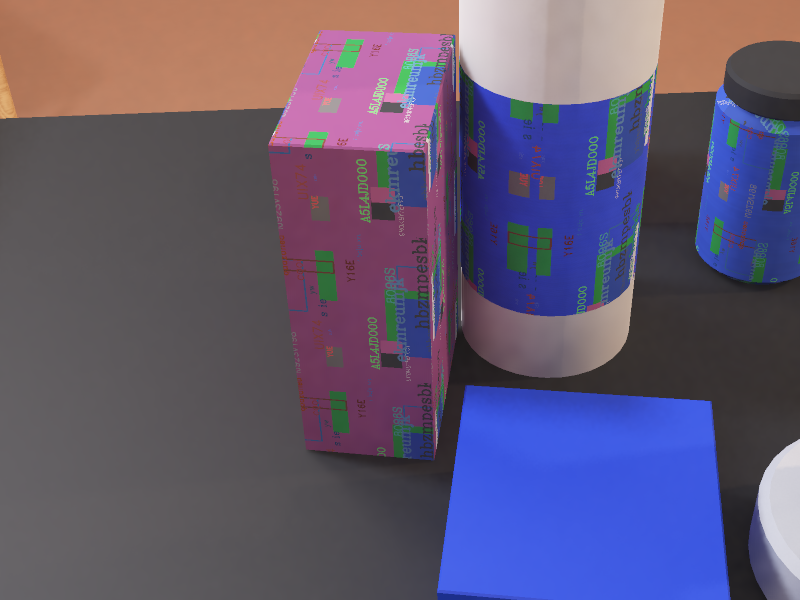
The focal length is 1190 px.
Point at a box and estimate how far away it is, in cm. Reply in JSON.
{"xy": [371, 238], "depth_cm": 47.6}
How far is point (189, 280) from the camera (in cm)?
66.7
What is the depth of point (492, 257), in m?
0.561
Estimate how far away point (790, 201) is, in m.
0.603
